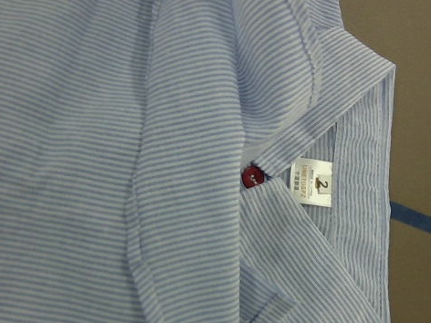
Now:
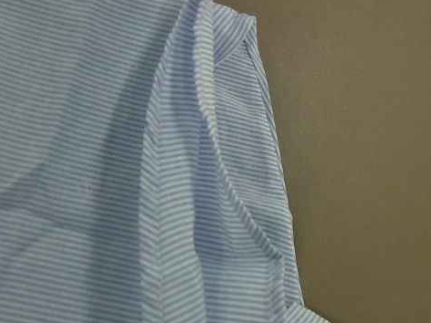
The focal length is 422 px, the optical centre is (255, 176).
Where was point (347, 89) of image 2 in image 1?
out of view
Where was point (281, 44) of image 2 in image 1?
out of view
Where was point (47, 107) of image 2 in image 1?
out of view
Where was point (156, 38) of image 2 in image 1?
out of view
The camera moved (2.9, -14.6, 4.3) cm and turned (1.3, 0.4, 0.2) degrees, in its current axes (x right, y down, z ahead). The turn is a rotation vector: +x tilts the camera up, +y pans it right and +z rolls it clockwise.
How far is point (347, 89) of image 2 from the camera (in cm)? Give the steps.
Same point in image 1: out of view, so can't triangulate
Depth by eye ≈ 25.6 cm
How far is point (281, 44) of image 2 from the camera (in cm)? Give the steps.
Same point in image 1: out of view, so can't triangulate
Depth by eye ≈ 24.9 cm
